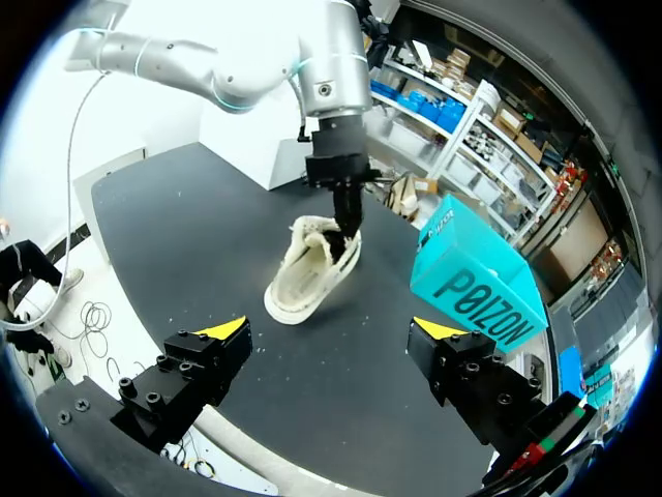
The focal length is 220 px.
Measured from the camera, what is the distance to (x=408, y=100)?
1.762 m

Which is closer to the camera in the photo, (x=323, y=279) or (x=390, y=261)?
(x=323, y=279)

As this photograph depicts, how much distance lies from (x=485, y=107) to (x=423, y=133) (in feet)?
2.494

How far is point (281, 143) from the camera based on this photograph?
0.447m

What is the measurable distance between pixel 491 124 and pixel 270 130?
2120mm

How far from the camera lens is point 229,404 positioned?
20.2cm

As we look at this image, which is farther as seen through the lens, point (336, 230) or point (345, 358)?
point (336, 230)

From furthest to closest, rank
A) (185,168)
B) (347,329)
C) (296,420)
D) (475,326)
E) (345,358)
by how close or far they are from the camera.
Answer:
(185,168)
(475,326)
(347,329)
(345,358)
(296,420)

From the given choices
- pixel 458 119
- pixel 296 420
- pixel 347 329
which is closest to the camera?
pixel 296 420

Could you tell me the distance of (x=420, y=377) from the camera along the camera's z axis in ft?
1.045

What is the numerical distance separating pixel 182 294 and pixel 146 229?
17.6 centimetres

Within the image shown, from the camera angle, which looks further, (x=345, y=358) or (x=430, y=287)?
(x=430, y=287)

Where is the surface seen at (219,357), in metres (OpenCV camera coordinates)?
(-0.048, 0.047, 0.075)

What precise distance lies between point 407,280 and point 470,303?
0.532 ft

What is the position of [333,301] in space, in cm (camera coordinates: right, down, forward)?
(0.3, 9.7, 37.5)

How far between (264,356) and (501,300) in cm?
47.5

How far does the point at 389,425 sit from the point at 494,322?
13.78 inches

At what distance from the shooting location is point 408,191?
1856 millimetres

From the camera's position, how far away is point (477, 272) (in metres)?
0.363

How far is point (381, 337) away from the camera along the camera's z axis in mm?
356

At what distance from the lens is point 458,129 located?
1.620 meters

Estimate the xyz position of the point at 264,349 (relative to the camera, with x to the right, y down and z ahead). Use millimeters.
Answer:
(-96, 146, 274)

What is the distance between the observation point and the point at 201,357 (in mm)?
63
